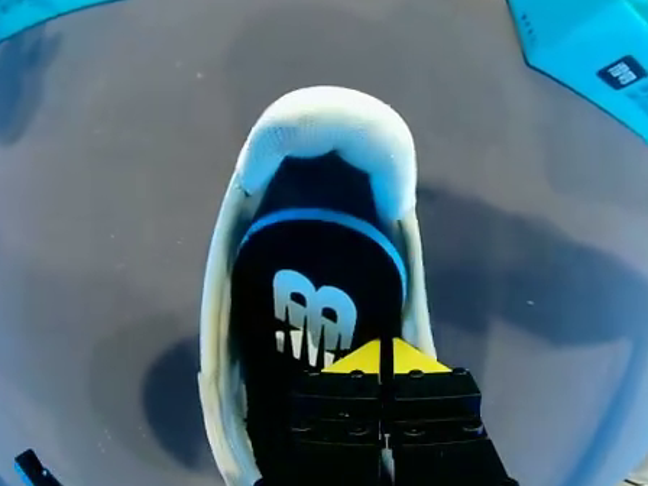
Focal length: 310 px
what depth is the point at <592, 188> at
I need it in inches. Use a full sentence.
The range from the camera to the point at <592, 188> is 8.9 in.
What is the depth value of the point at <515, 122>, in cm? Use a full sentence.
From where the picture was taken, the point at <515, 122> is about 21.3 cm away.
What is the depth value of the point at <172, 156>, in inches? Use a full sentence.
Measured from the camera, the point at <172, 156> is 6.7 in away.
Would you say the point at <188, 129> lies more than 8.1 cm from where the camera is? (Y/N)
Y.
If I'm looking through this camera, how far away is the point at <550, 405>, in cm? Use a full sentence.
Along the camera's viewing axis, the point at <550, 405> is 19.5 cm out.
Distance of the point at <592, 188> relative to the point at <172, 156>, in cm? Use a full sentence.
The distance separating the point at <172, 156> and the point at <592, 188> is roughly 38.0 cm.
